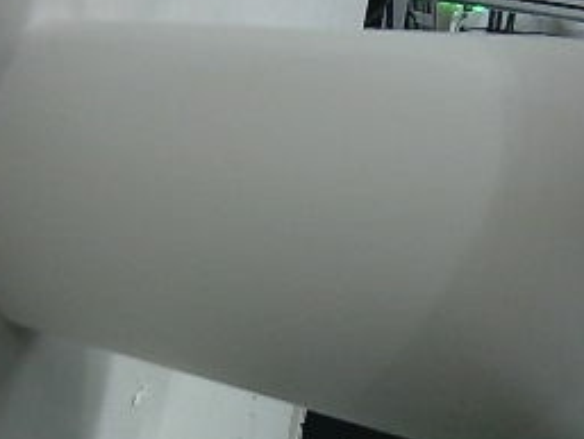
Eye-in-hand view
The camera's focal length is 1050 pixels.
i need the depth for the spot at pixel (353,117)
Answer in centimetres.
15cm.
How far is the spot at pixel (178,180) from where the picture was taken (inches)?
6in.
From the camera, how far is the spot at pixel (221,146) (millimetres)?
151mm.
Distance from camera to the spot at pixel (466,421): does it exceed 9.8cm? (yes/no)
Yes.
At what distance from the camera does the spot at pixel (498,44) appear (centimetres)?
16cm.
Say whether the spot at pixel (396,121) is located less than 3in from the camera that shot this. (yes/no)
No.
